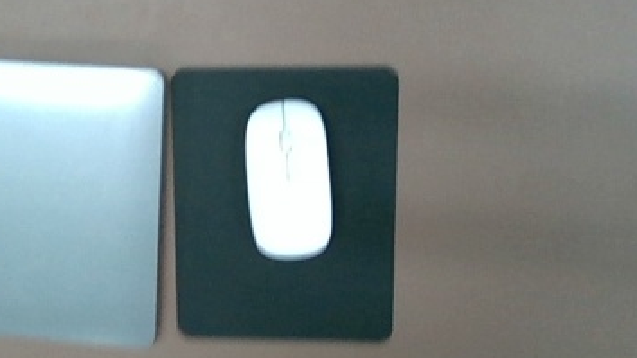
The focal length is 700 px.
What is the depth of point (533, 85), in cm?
49.2
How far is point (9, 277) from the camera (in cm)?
53.6
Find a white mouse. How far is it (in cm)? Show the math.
Position in the image: (285, 137)
Edge pixels: (282, 100), (294, 259)
Size in pixels = √((294 − 282)² + (259 − 100)²) = 159 px
Actual size ≈ 11.7 cm
Depth = focal length × actual size ÷ size in pixels = 700 × 11.7 ÷ 159 = 51.5 cm
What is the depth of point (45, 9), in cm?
50.7
